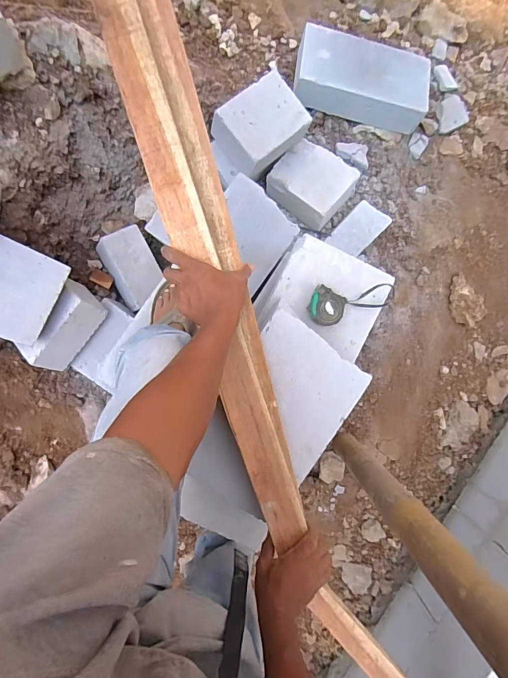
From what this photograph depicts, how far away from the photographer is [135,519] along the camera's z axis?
25.0cm

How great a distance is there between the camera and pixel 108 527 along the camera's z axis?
0.771 feet

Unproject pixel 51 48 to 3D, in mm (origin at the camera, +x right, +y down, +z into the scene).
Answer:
(-405, -579, 769)

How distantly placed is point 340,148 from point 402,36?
48.8 cm

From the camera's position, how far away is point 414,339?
3.954 ft

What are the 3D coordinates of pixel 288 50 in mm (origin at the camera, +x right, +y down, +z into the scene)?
(106, -884, 1180)

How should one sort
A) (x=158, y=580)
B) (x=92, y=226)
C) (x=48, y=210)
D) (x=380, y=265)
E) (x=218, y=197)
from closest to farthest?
1. (x=158, y=580)
2. (x=218, y=197)
3. (x=48, y=210)
4. (x=92, y=226)
5. (x=380, y=265)

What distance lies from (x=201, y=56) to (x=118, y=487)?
4.071 ft

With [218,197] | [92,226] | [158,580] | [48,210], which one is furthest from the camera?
[92,226]

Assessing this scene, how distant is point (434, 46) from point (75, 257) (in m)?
1.333

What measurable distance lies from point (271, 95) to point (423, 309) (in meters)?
0.742

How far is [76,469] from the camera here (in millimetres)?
272

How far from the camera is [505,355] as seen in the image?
1235 mm

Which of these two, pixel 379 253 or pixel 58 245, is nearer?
pixel 58 245

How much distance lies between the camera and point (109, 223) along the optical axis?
3.418 ft

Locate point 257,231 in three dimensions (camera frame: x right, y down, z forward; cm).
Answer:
(0.8, -25.2, 90.4)

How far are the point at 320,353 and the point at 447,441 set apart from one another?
34.47 inches

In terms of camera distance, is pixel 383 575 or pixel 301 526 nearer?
pixel 301 526

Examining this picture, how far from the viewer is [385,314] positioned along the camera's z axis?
1.180 meters

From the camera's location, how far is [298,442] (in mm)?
641

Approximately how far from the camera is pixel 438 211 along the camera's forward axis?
1.196m

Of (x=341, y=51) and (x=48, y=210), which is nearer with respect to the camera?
(x=48, y=210)

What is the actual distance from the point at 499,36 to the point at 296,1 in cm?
70.8
